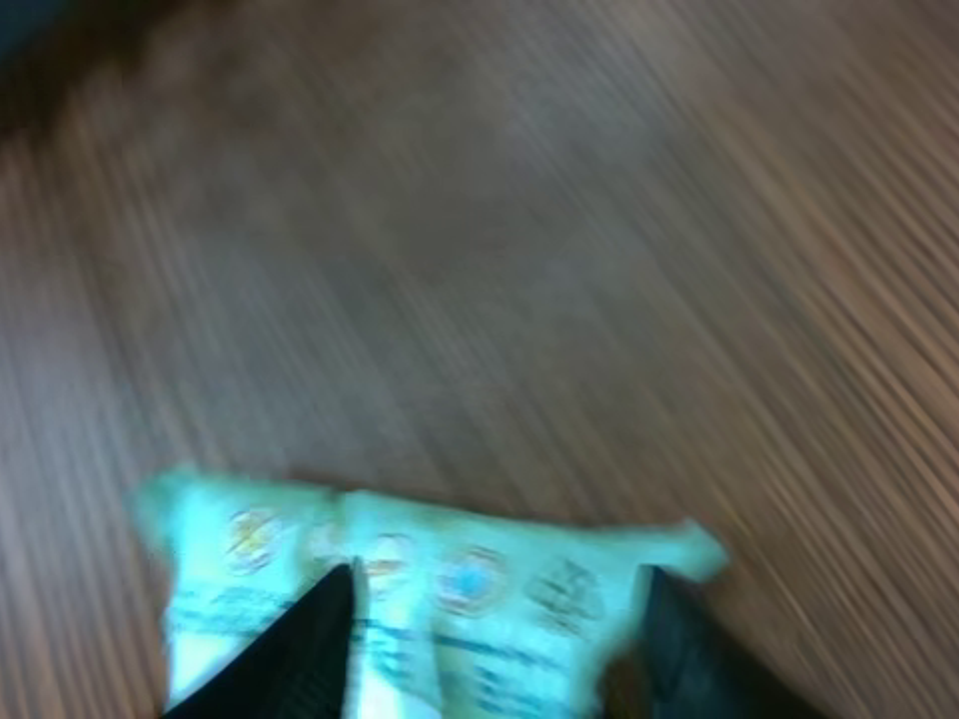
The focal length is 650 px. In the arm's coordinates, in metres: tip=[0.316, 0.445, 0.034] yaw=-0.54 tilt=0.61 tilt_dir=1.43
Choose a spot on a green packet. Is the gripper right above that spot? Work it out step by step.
Green packet: at (498, 610)
Going straight down, the gripper lands at: (546, 554)
Gap right in the picture ≈ -0.009 m
Gap up in the picture ≈ -0.010 m
Picture right, in the arm's axes = (cos(yaw), sin(yaw)) = (cos(-0.54), sin(-0.54)) = (0.858, -0.514)
Picture up, in the arm's axes = (-sin(yaw), cos(yaw)) = (0.514, 0.858)
Move = gap right × picture right + gap up × picture up = -0.009 × (0.858, -0.514) + (-0.010) × (0.514, 0.858) = (-0.013, -0.004) m
Goal = tip + move = (0.316, 0.445) + (-0.013, -0.004) = (0.303, 0.441) m
Length of the move = √((-0.013)² + (-0.004)²) = 0.014 m
Lined up (within 0.02 m)? 0.014 < 0.02, so yes
